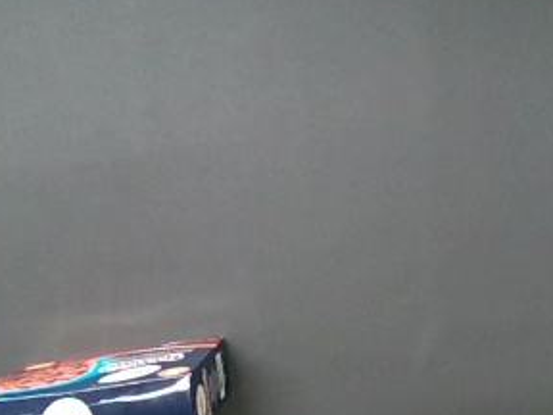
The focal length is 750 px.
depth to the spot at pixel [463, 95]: 52.5 centimetres
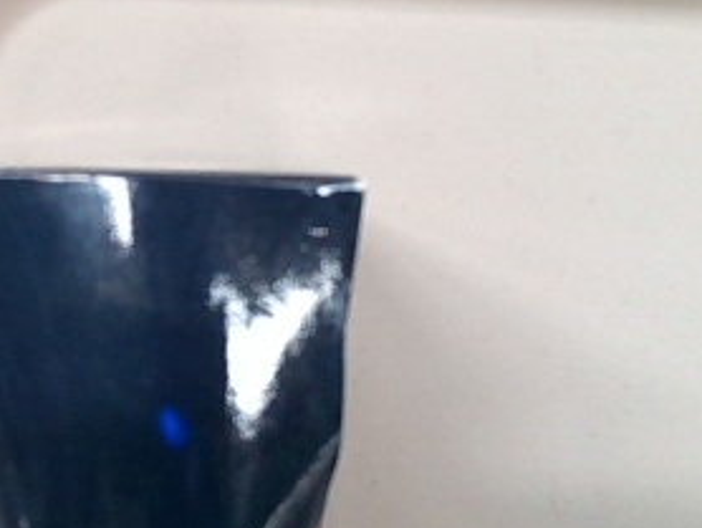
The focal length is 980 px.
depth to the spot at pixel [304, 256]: 8.2 centimetres
